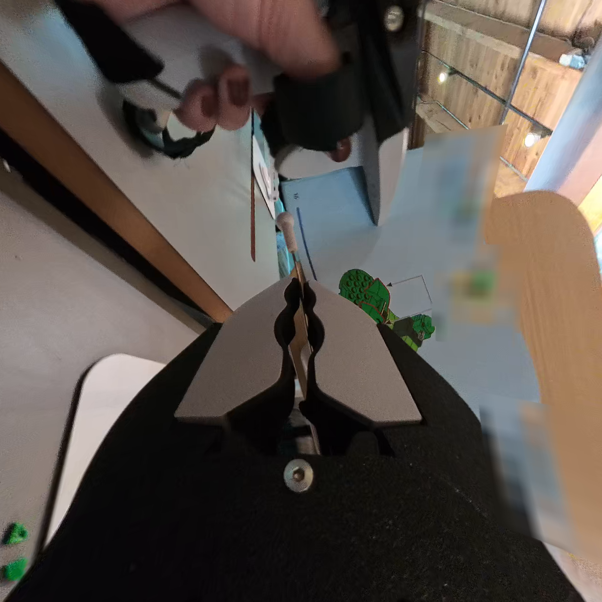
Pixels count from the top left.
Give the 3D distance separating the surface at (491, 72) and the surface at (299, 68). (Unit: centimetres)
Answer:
The Euclidean distance from the surface at (491, 72) to the surface at (299, 68) measures 487.4 centimetres.
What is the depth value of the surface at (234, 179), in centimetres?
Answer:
The estimated depth of the surface at (234, 179) from the camera is 47.4 centimetres.
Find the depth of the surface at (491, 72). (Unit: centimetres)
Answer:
The z-distance from the camera to the surface at (491, 72) is 322.8 centimetres.
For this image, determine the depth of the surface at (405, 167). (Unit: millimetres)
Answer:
Relative to the camera, the surface at (405, 167) sits at a depth of 157 millimetres.
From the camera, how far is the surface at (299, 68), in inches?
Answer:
The surface at (299, 68) sits 3.6 inches from the camera.
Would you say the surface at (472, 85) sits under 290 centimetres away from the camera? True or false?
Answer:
False
